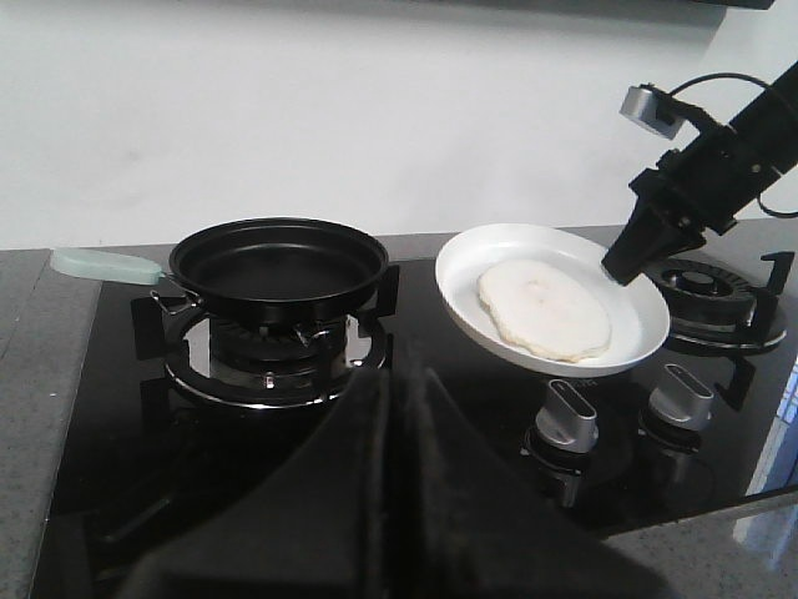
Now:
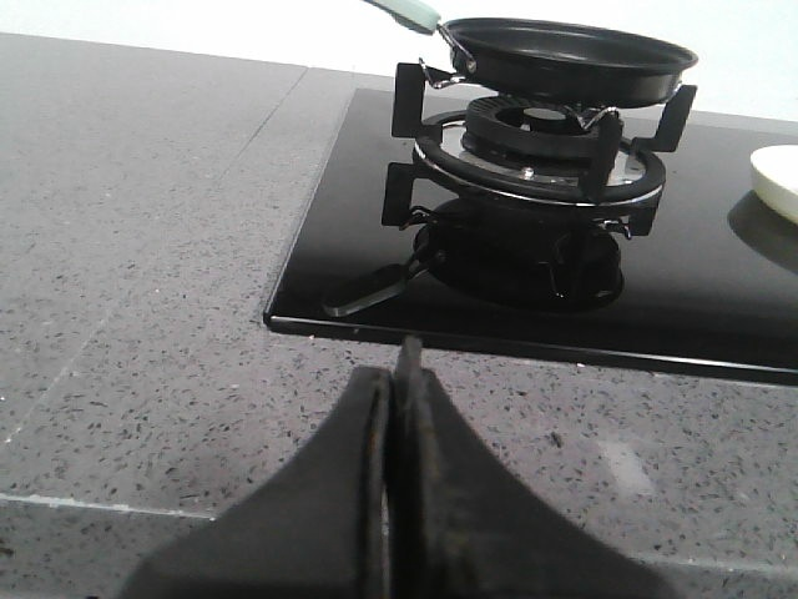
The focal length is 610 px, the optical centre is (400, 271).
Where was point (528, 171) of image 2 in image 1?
[268, 376]
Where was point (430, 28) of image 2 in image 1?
[154, 283]
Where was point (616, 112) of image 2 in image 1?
[329, 328]
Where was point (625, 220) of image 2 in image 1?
hidden
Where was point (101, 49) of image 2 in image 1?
out of view
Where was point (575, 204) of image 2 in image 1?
[311, 402]
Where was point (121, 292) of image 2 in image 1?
out of view
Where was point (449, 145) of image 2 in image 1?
[197, 353]
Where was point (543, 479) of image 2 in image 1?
out of view
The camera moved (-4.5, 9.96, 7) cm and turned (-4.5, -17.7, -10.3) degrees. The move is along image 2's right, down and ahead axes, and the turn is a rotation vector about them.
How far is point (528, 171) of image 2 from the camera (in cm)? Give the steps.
Match in image 1: (268, 376)
Lens distortion: small
With the camera's turn undone = (268, 376) rotated by (4.5, 17.7, 10.3) degrees = (446, 318)
Disparity in y = 318 - 171 = 147 px
Pixels from centre = 318 - 271 = 47 px
Depth = (focal length * move down - pixels from centre * move ahead) / disparity = (610 * 9.96 - 47 * 7) / 147 = (6075.6 - 329) / 147 = 5746.6 / 147 = 39.1 cm
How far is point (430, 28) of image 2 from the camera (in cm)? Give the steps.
Match in image 1: (154, 283)
Lens distortion: small
With the camera's turn undone = (154, 283) rotated by (4.5, 17.7, 10.3) degrees = (359, 211)
Disparity in y = 211 - 28 = 183 px
Pixels from centre = 211 - 271 = -60 px
Depth = (focal length * move down - pixels from centre * move ahead) / disparity = (610 * 9.96 - (-60) * 7) / 183 = (6075.6 - (-420)) / 183 = 6495.6 / 183 = 35.5 cm
